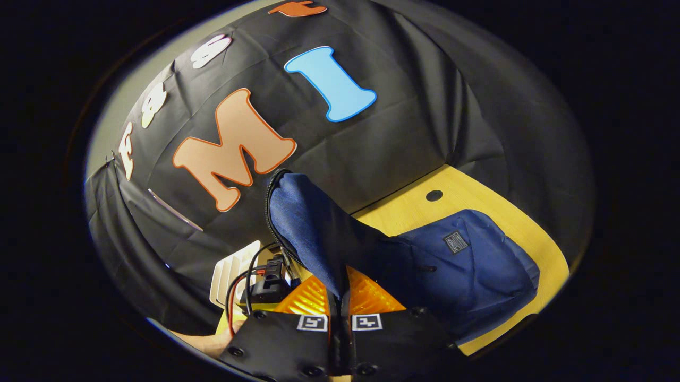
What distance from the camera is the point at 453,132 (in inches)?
18.77

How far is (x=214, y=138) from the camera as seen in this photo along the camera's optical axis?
1.247 feet

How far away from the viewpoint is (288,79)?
1.103 ft

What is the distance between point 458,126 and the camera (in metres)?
0.458

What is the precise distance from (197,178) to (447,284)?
0.737m

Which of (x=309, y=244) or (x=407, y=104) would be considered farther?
(x=407, y=104)

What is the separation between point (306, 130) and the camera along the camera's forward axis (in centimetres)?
42.4

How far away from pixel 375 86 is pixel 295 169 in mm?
363

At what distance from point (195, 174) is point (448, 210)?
80.7 centimetres

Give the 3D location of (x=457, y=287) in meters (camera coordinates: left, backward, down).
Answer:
(-0.179, -0.178, 0.161)

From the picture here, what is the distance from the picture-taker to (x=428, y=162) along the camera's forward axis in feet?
1.772

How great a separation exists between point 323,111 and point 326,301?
458 mm

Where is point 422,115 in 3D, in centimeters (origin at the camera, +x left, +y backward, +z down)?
(-25.8, -43.9, -28.8)

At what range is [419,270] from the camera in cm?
24.0

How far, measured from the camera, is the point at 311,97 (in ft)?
1.229

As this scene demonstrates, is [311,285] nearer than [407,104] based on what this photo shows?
Yes

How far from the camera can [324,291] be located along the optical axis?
0.308 ft

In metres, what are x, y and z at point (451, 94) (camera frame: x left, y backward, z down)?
(-0.380, -0.389, -0.395)

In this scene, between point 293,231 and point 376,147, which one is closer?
point 293,231

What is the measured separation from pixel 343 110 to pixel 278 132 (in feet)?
0.626

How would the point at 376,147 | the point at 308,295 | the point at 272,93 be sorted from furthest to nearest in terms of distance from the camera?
the point at 376,147, the point at 272,93, the point at 308,295

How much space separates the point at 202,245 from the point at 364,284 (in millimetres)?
860

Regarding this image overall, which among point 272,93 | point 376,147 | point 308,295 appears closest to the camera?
point 308,295
